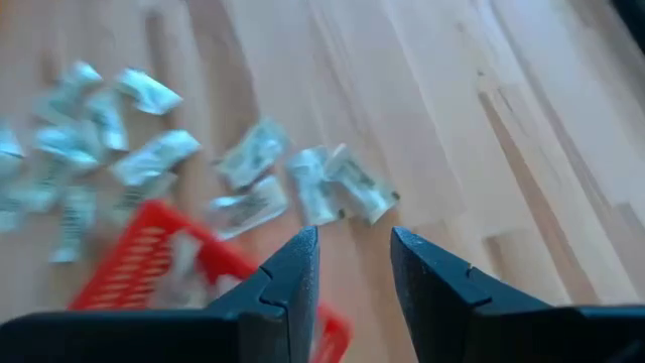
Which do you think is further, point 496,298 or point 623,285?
point 623,285

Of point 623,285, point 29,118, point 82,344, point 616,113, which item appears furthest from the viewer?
point 29,118

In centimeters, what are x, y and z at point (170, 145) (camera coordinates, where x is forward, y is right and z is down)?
(26.7, -12.8, -3.0)

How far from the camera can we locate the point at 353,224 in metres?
0.250

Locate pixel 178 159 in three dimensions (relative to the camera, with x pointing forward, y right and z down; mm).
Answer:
(267, -122, -18)

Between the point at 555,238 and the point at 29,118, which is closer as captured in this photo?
the point at 555,238

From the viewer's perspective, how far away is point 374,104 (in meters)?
0.273

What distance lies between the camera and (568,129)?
0.257 meters

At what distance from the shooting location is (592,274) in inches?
9.04

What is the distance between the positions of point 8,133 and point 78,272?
148mm

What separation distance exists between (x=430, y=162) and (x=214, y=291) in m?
0.189

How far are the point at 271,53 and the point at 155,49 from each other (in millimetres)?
110

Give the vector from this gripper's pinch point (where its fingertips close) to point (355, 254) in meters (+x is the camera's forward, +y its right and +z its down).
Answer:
(0.135, 0.010, 0.035)

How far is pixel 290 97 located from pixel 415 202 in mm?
135

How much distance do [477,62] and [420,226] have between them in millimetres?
150

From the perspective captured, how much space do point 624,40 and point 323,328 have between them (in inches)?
13.30

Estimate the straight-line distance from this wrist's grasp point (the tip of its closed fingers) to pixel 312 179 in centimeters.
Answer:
15.1

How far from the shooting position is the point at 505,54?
0.911 feet

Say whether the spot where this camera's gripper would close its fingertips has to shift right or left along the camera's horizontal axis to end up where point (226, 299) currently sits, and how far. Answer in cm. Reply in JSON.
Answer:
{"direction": "left", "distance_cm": 3.0}

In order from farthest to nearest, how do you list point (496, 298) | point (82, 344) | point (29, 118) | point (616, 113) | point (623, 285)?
point (29, 118)
point (616, 113)
point (623, 285)
point (496, 298)
point (82, 344)

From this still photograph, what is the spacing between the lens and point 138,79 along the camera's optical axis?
29.2 cm

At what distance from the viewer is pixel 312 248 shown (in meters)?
0.088

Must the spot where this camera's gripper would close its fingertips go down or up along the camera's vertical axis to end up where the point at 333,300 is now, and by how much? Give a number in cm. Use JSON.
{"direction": "down", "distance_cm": 6.7}

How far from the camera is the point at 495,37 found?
282 mm

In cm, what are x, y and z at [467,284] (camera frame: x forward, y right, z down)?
(6.7, 2.9, 2.1)

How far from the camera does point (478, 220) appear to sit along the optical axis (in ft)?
0.802

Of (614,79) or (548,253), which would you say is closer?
(548,253)
